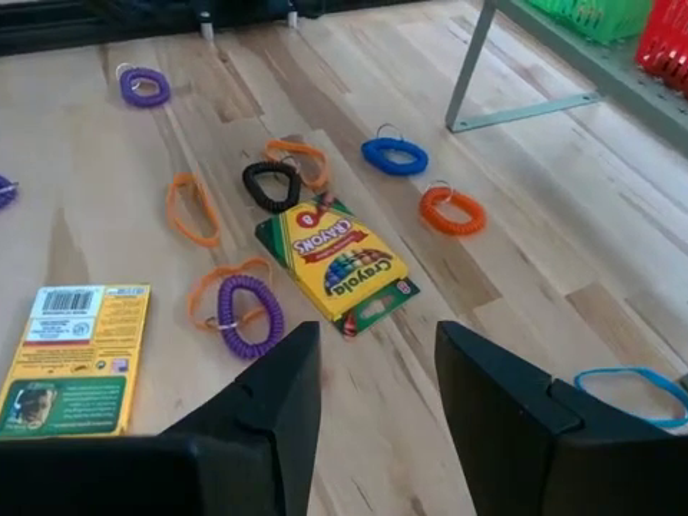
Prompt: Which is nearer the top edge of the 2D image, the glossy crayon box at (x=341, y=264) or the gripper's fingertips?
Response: The glossy crayon box at (x=341, y=264).

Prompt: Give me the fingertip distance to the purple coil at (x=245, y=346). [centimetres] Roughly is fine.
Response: Roughly 20 cm.

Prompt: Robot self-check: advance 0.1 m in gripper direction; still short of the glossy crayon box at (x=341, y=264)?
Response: Yes.

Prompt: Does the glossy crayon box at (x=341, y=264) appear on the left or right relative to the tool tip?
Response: Left.

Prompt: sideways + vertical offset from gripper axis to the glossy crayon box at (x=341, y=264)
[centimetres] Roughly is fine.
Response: Left by 1 cm; down by 7 cm.

